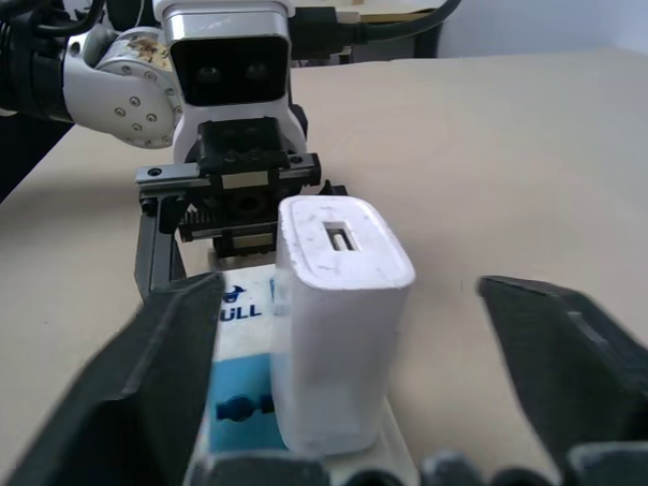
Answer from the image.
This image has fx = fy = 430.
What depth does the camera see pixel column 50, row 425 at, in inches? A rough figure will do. 2 inches
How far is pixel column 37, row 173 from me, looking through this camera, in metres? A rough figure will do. 0.33 metres
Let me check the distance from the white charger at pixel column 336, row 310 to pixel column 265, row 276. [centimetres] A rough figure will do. 7 centimetres
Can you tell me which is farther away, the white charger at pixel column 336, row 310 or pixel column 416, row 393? pixel column 416, row 393
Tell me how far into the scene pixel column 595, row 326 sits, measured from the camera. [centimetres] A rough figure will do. 7 centimetres
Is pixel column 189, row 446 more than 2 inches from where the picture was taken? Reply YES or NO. YES
